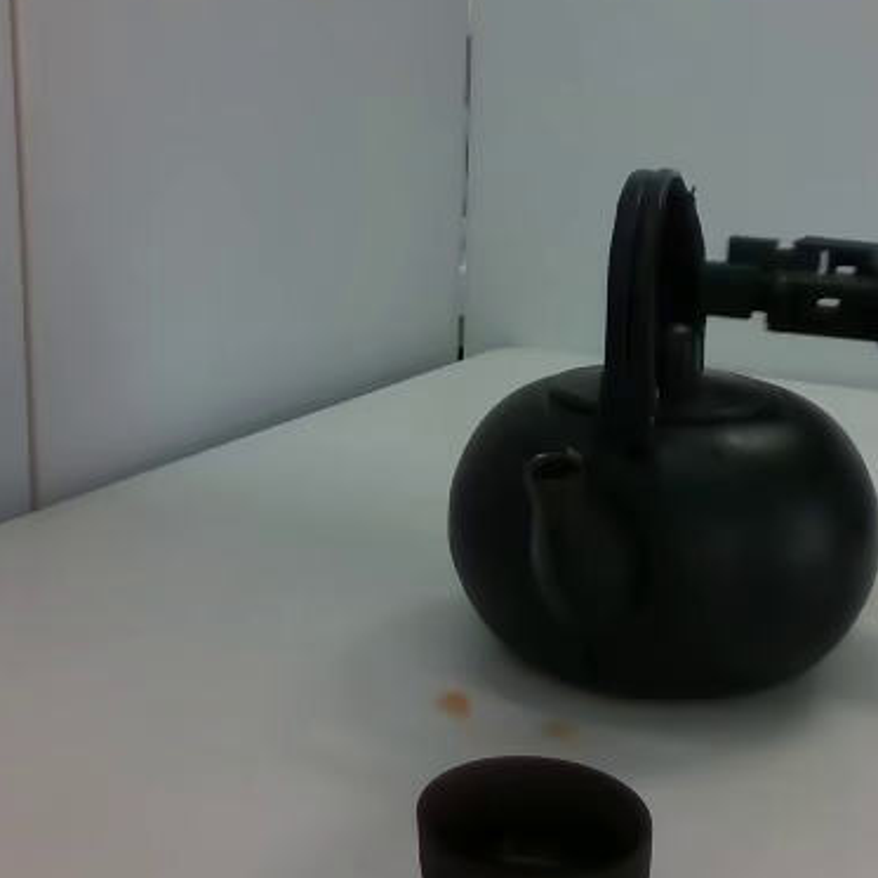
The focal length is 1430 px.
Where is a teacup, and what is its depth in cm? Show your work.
Position in the image: (533, 841)
Edge pixels: (417, 840), (650, 840)
Size in the image = 650 − 417 = 233 px
Physical size ≈ 4.9 cm
Distance from the camera = focal length × physical size / size in the image = 1430 × 4.9 / 233 = 30.1 cm
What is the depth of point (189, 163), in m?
0.68
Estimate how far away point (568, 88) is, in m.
0.89
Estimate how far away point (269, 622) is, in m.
0.50
